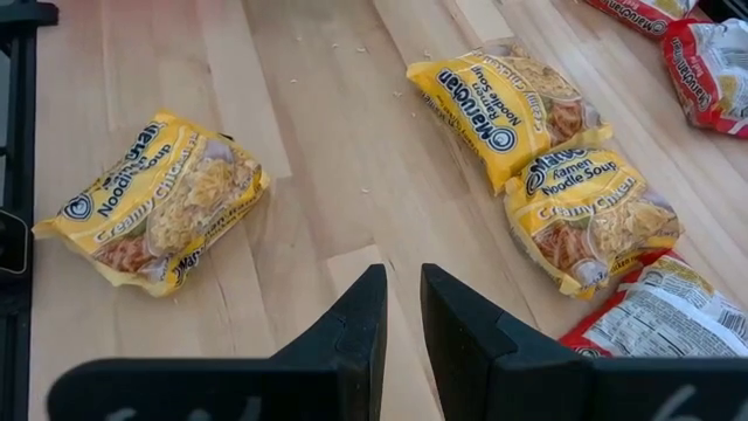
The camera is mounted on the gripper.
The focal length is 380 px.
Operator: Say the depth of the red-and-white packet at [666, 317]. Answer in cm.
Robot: approx. 24.6 centimetres
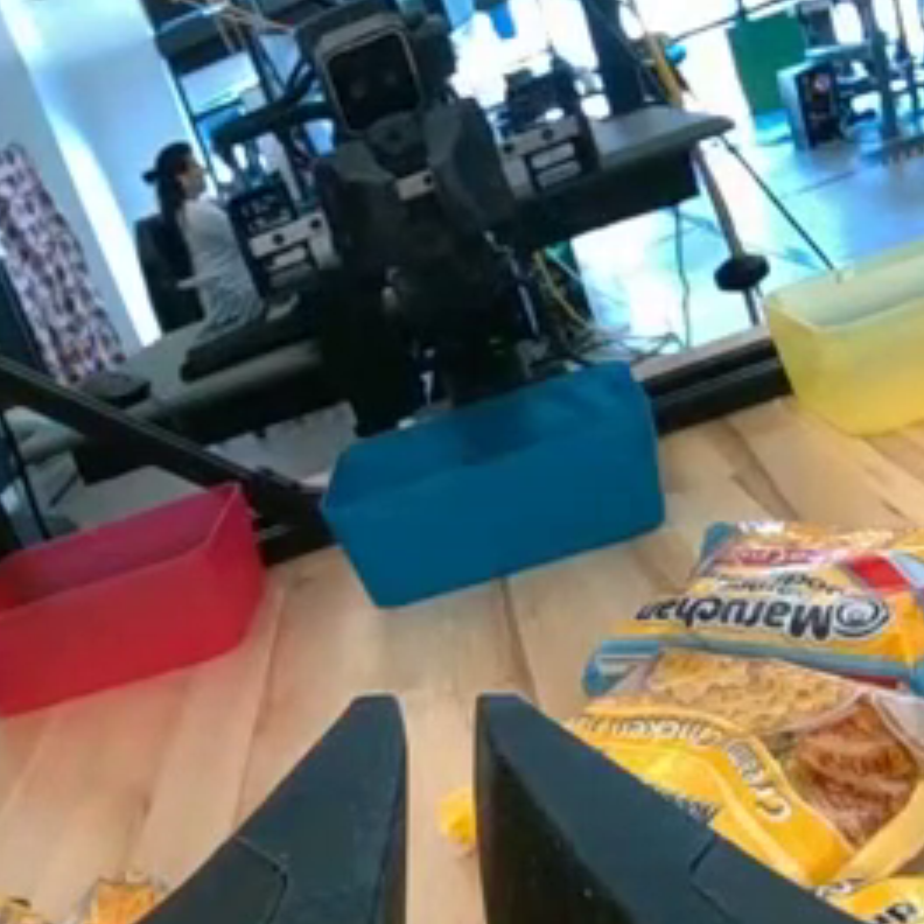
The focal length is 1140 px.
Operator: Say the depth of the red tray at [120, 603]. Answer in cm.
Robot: approx. 65.2 centimetres
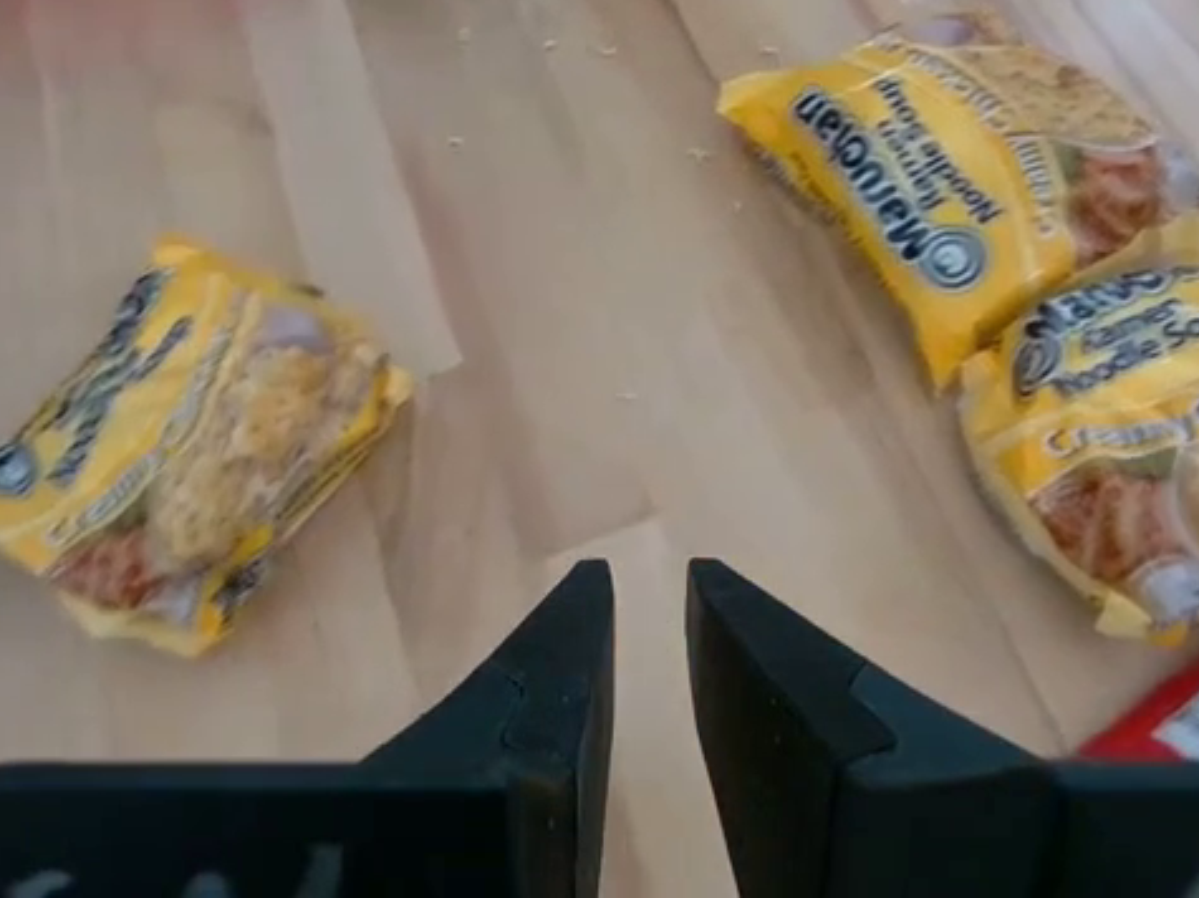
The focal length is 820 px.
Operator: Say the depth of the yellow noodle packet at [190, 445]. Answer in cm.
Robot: approx. 25.3 centimetres
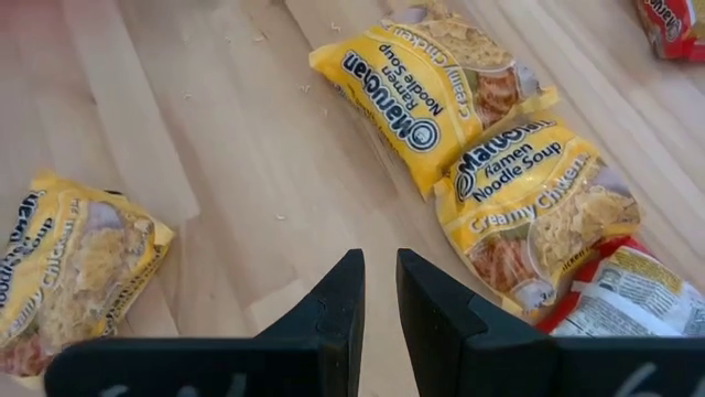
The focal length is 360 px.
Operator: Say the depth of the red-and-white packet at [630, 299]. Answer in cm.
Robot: approx. 21.2 centimetres
